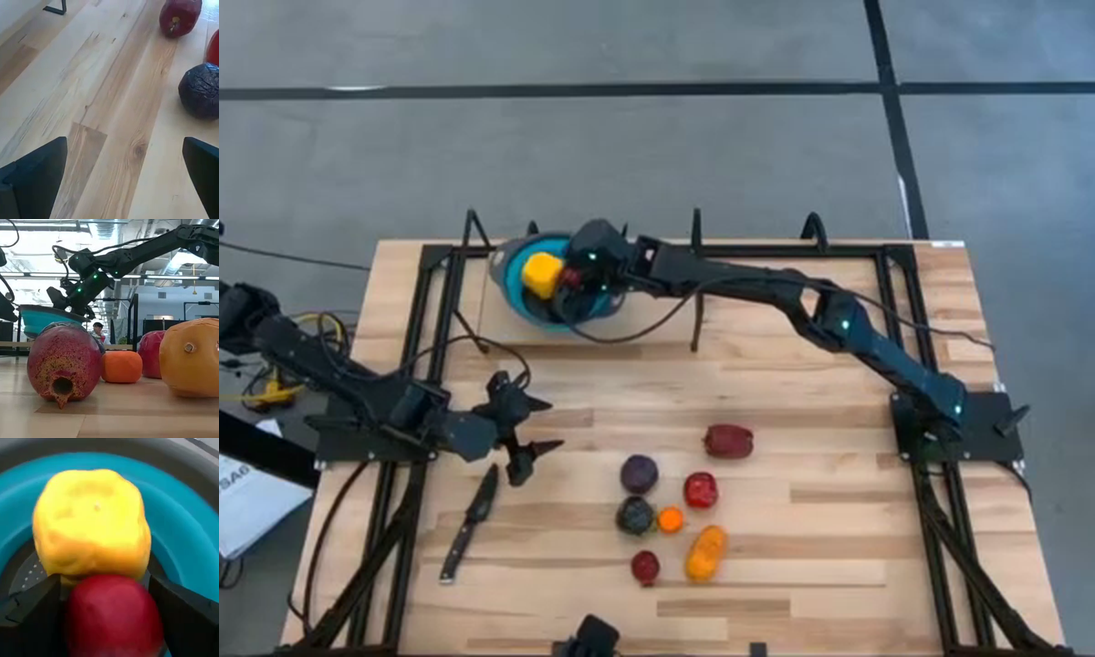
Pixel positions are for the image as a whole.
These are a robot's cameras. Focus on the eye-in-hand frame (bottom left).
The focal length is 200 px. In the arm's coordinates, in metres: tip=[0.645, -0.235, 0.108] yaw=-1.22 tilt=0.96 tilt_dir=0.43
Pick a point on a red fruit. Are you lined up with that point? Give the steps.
Red fruit: pixel (114, 615)
Going straight down, the gripper lands at: (105, 581)
Offset right in the image ≈ 0.003 m
Offset up in the image ≈ -0.024 m
Image right, in the arm's axes = (cos(yaw), sin(yaw)) = (cos(-1.22), sin(-1.22)) = (0.344, -0.939)
Image up, in the arm's axes = (-sin(yaw), cos(yaw)) = (0.939, 0.344)
Move = offset right × image right + offset up × image up = 0.003 × (0.344, -0.939) + (-0.024) × (0.939, 0.344) = (-0.022, -0.011) m
Goal = tip + move = (0.645, -0.235) + (-0.022, -0.011) = (0.623, -0.246) m
Distance to move = √((-0.022)² + (-0.011)²) = 0.025 m
Lined up (within 0.02 m)? 0.025 ≥ 0.02, so no
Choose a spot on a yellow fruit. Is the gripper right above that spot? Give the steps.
Yellow fruit: pixel (92, 522)
Going straight down, the gripper lands at: (105, 581)
Offset right in the image ≈ -0.004 m
Offset up in the image ≈ 0.018 m
Image right, in the arm's axes = (cos(yaw), sin(yaw)) = (cos(-1.22), sin(-1.22)) = (0.344, -0.939)
Image up, in the arm's axes = (-sin(yaw), cos(yaw)) = (0.939, 0.344)
Move = offset right × image right + offset up × image up = -0.004 × (0.344, -0.939) + 0.018 × (0.939, 0.344) = (0.016, 0.010) m
Goal = tip + move = (0.645, -0.235) + (0.016, 0.010) = (0.661, -0.225) m
Distance to move = √(0.016² + 0.010²) = 0.019 m
Lined up (within 0.02 m)? 0.019 < 0.02, so yes
